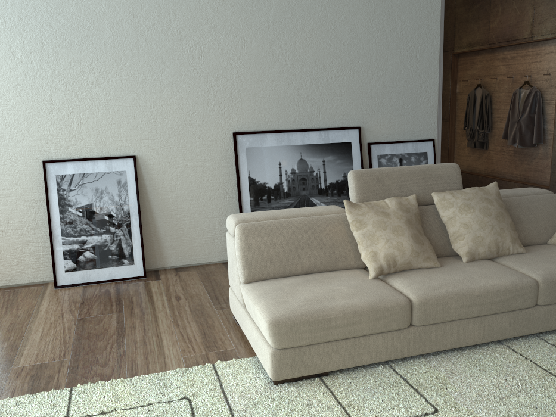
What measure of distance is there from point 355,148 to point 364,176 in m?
1.55

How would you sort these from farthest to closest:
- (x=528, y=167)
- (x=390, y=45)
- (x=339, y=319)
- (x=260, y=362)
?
1. (x=528, y=167)
2. (x=390, y=45)
3. (x=260, y=362)
4. (x=339, y=319)

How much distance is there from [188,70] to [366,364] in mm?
2754

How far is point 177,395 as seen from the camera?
252cm

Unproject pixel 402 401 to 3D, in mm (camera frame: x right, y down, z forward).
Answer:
(569, 881, 2411)

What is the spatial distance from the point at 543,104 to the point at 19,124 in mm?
5570

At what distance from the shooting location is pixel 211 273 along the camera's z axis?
4.40 meters

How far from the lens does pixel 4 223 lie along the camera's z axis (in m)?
4.11

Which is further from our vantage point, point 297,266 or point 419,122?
point 419,122

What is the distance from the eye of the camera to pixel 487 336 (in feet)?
9.47

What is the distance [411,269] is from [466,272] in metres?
0.30

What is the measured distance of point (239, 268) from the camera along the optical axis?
9.89ft

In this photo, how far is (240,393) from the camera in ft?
8.27

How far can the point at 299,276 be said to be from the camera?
10.0ft

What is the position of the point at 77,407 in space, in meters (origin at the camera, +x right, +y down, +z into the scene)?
(-0.92, 0.92, 2.44)

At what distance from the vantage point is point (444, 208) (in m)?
3.30

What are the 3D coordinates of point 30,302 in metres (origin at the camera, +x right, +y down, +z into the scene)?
(-1.80, 0.68, 3.85)

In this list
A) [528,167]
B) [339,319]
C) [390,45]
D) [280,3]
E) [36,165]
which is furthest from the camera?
[528,167]

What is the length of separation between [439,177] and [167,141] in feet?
7.19

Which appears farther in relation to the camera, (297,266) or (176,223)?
(176,223)

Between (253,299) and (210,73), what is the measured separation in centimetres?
229

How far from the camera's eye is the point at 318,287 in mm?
2849

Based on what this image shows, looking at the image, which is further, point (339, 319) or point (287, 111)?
point (287, 111)
